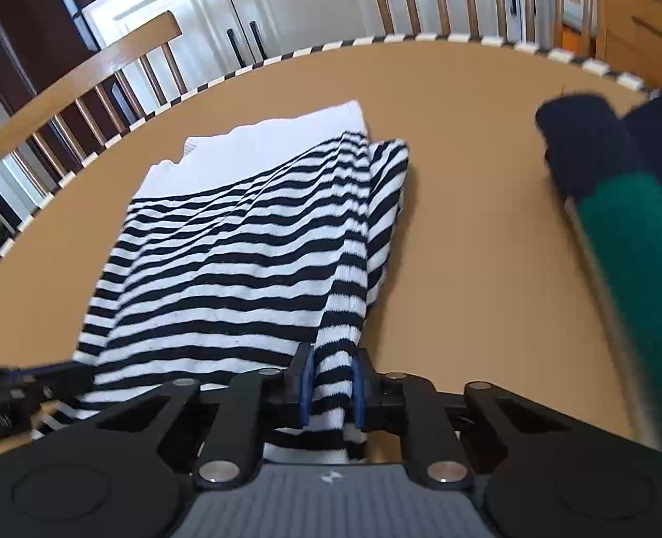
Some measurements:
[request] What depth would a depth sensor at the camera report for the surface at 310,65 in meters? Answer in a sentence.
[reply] The surface at 310,65 appears at a camera distance of 0.516 m.
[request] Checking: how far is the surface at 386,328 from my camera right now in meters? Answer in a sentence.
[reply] In camera coordinates, the surface at 386,328 has a depth of 0.221 m.
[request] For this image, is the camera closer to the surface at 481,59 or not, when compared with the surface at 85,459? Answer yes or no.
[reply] no
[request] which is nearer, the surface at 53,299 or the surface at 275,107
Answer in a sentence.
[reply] Between the surface at 53,299 and the surface at 275,107, the one that comes first in depth is the surface at 53,299.
